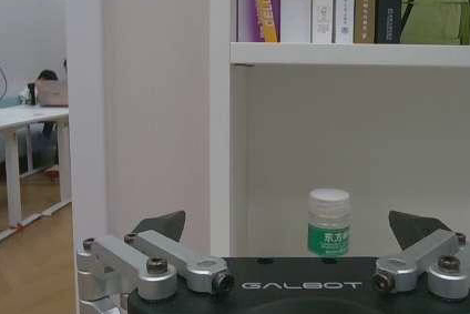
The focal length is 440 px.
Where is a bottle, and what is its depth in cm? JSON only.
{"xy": [328, 204], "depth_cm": 41.2}
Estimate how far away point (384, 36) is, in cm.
42.5
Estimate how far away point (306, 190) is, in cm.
63.5
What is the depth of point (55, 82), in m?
3.964
